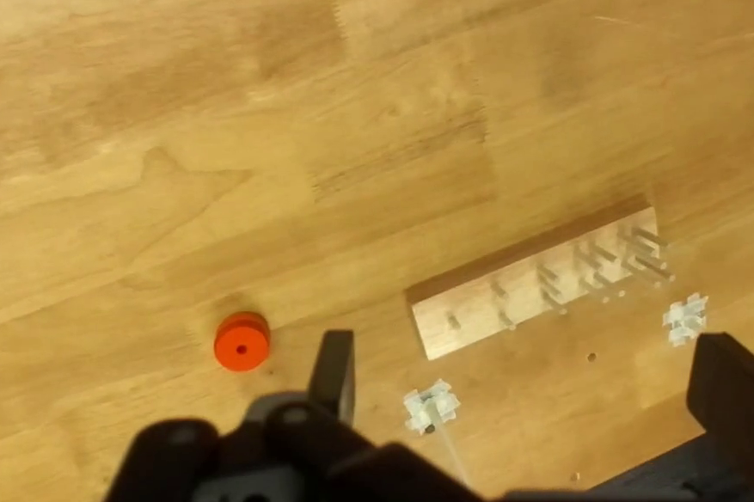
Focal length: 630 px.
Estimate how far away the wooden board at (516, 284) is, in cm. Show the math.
Real size ≈ 20.7 cm
Endpoints: (412, 318), (649, 241)
Size in pixels = √((649 − 412)² + (318 − 241)²) = 249 px
Depth = focal length × real size ÷ size in pixels = 630 × 20.7 ÷ 249 = 52.4 cm
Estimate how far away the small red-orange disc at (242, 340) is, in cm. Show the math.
Real size ≈ 4.1 cm
Endpoints: (242, 313), (242, 371)
Size in pixels = 371 − 313 = 58 px
Depth = focal length × real size ÷ size in pixels = 630 × 4.1 ÷ 58 = 44.5 cm
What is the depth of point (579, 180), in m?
0.491
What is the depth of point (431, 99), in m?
0.431
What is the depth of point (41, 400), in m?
0.424
